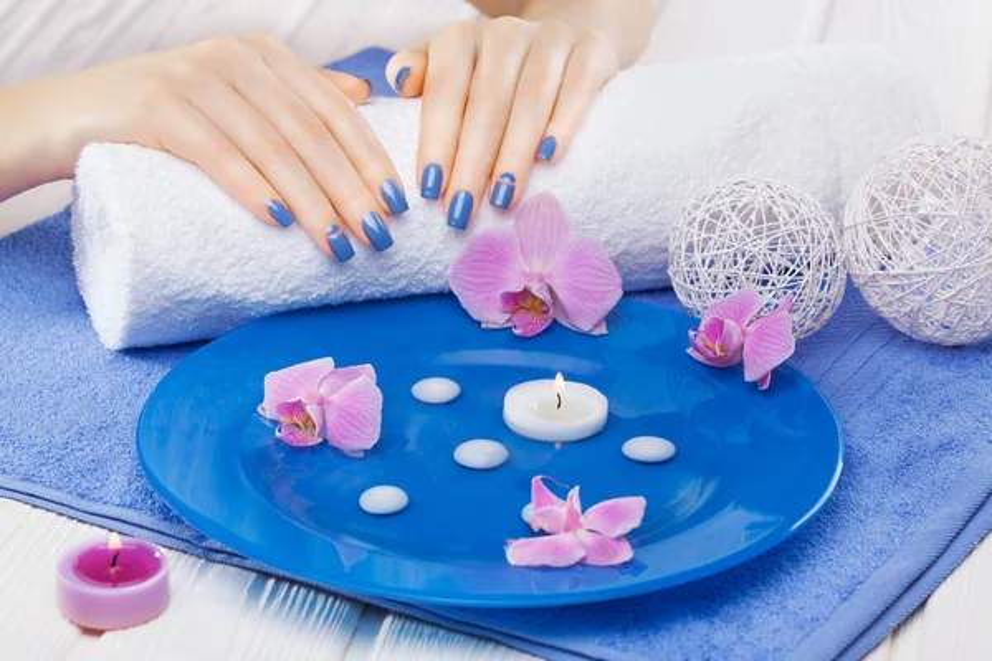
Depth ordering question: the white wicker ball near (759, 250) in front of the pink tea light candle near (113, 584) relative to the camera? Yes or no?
No.
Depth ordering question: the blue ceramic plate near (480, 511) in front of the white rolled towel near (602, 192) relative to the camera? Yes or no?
Yes.
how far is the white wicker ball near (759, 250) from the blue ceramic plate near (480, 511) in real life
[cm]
~19 centimeters.
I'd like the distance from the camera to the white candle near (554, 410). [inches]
~36 inches.
